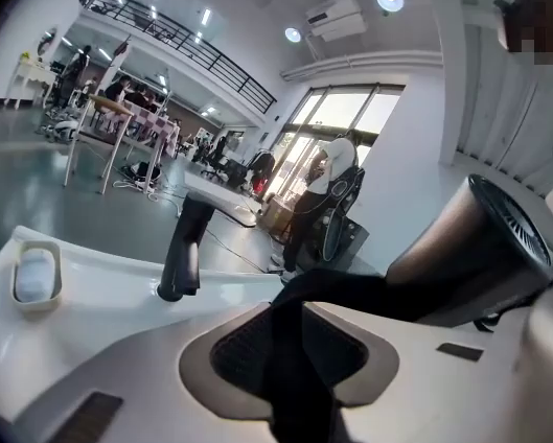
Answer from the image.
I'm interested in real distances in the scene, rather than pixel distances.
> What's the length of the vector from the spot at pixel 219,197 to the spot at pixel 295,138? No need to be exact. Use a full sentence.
distance from the spot at pixel 219,197 to the spot at pixel 295,138 is roughly 3.0 m
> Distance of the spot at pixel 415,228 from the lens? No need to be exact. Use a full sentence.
In camera coordinates, the spot at pixel 415,228 has a depth of 1.7 m.
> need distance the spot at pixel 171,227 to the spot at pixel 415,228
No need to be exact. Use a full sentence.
A straight line from the spot at pixel 171,227 to the spot at pixel 415,228 would be 2.8 m long.
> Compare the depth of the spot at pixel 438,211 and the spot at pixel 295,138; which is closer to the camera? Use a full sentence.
In this photo, of the spot at pixel 438,211 and the spot at pixel 295,138, the one closer to the camera is the spot at pixel 438,211.
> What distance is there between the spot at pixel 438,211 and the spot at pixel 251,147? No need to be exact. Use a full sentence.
The spot at pixel 251,147 lies at a distance from the spot at pixel 438,211 of about 5.8 m.
